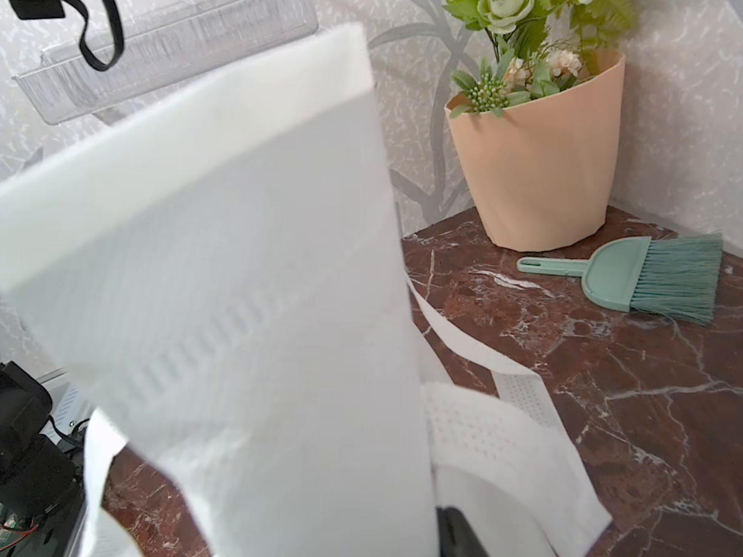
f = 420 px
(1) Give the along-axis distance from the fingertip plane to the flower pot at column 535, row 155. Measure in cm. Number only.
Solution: 40.4
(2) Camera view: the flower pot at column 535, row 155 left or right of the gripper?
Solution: right
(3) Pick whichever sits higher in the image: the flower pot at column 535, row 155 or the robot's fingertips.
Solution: the flower pot at column 535, row 155
